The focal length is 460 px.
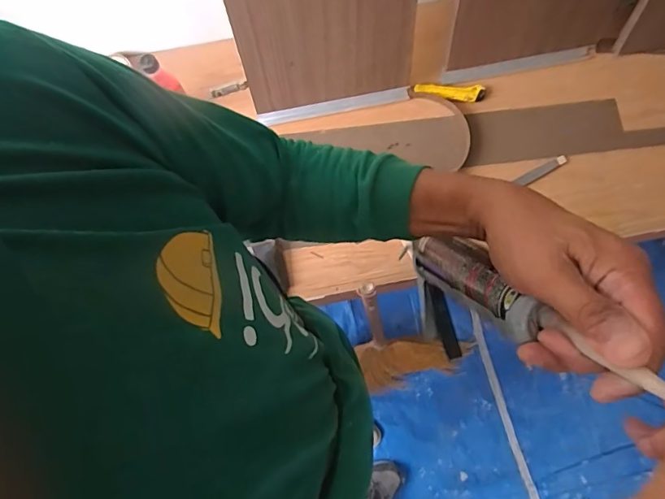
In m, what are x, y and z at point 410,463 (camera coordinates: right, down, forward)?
(0.239, 0.653, 1.413)

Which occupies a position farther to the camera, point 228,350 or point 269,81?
point 269,81

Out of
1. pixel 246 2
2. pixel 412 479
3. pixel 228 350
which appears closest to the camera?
pixel 228 350

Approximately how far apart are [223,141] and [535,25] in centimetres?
78.3

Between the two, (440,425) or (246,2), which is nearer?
(246,2)

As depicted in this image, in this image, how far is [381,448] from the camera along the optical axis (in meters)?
1.40

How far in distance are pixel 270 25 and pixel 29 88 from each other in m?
0.66

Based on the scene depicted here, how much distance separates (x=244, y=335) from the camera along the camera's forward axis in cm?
29.7

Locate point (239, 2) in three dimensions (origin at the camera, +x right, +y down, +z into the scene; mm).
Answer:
(-152, -404, 757)

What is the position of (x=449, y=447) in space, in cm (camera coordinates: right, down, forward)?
(35.8, 60.7, 142.3)

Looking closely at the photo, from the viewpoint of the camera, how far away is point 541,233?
11.43 inches

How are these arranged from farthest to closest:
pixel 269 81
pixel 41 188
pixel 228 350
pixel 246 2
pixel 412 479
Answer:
pixel 412 479
pixel 269 81
pixel 246 2
pixel 228 350
pixel 41 188

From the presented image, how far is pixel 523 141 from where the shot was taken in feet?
3.17

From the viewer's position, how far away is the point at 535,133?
96.4 cm

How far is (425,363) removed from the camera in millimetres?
1470

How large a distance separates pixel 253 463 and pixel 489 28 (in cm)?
89.2

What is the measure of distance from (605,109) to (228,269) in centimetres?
97.6

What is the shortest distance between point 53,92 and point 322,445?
0.32 metres

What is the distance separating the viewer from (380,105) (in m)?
0.98

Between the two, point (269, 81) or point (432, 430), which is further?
point (432, 430)

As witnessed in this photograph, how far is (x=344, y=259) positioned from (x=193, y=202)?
65.9 centimetres

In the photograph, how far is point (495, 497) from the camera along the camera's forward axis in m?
1.37

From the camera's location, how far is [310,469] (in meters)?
0.37
